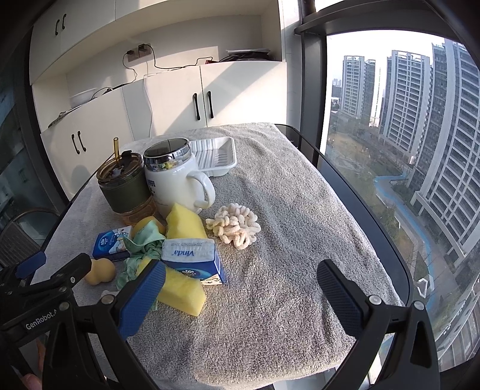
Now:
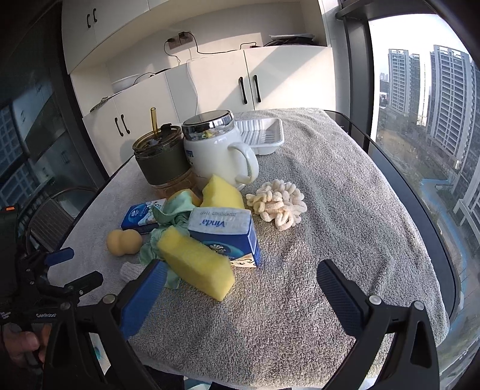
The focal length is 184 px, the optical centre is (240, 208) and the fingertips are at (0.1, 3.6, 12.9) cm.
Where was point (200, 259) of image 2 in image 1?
[176, 284]
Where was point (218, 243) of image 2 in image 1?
[189, 268]
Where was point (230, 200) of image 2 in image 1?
[193, 228]
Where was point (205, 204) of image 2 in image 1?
[172, 233]
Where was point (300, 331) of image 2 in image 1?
[269, 332]
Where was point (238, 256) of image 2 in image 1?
[207, 277]
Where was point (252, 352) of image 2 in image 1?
[232, 355]
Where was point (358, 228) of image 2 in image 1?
[309, 240]
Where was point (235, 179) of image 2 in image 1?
[194, 205]
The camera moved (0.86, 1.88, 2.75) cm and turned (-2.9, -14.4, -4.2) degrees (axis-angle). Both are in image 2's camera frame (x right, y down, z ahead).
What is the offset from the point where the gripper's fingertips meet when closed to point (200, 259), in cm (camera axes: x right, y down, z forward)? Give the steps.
Same point in image 1: (176, 284)
Lens distortion: too large to triangulate
Estimated depth ~ 14.3 cm
Right of the camera ~ -3.3 cm
Down from the camera ~ 4.2 cm
From the fingertips = (right, down, depth) - fingertips = (-3.3, 4.2, 14.3) - (0.1, 3.6, 12.9) = (-3.4, 0.6, 1.4) cm
Between the fingers? maybe
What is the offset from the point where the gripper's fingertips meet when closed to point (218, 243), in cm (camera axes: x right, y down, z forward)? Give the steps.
Same point in image 1: (189, 268)
Lens distortion: too large to triangulate
Estimated depth ~ 14.9 cm
Right of the camera = (x - centre x) * depth / focal length = (218 - 240) * 14.9 / 184 = -1.8 cm
Down from the camera = (y - centre y) * depth / focal length = (243 - 208) * 14.9 / 184 = 2.8 cm
From the fingertips = (right, down, depth) - fingertips = (-1.8, 2.8, 14.9) - (0.1, 3.6, 12.9) = (-1.9, -0.8, 2.0) cm
Between the fingers? no
